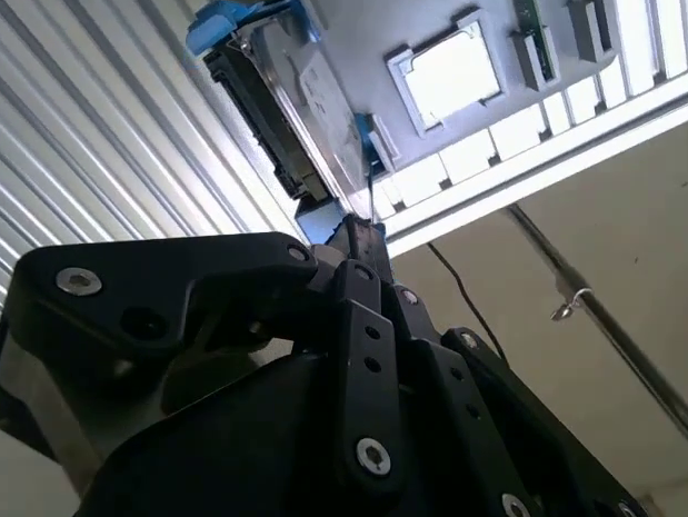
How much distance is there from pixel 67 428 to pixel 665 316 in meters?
1.743

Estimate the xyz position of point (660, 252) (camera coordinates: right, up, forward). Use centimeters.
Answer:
(93.8, 1.6, 129.1)

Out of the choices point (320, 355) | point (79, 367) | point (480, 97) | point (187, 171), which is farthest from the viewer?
point (187, 171)

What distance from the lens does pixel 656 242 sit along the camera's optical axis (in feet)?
4.172

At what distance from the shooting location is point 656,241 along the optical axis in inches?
49.97

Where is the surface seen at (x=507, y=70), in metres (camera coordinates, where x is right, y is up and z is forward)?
(0.106, 0.122, 0.285)

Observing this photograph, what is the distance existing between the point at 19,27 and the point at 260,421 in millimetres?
337

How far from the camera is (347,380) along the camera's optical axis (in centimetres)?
7.7

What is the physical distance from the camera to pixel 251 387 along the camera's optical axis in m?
0.077

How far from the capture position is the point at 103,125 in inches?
12.40

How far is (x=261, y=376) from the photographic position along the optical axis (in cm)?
8.0

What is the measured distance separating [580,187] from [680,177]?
10.31 inches

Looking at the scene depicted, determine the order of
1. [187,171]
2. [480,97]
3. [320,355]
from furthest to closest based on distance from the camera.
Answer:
[187,171], [480,97], [320,355]

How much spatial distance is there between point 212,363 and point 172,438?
32 mm

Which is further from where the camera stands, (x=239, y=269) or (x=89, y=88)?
(x=89, y=88)

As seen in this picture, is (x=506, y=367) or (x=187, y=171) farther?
(x=187, y=171)

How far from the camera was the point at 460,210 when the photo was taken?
13.72 inches

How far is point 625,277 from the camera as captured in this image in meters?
1.338

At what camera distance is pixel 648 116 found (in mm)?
310

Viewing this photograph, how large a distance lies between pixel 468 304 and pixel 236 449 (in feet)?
4.658

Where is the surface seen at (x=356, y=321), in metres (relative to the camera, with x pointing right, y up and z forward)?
(0.003, -0.014, 0.095)

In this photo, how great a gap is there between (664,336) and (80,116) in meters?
1.747

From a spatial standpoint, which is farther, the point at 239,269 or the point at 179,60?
the point at 179,60
